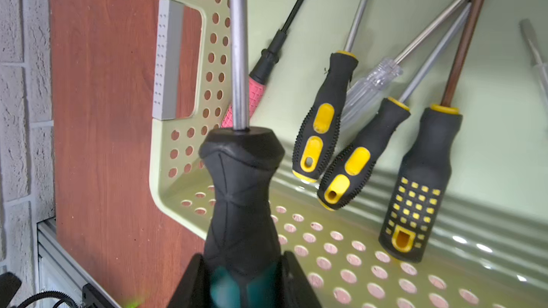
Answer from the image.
The camera is separated from the black-and-yellow handle @ x=347, y=174 by 174mm.
The depth at the screwdriver @ x=316, y=138 is 178mm.
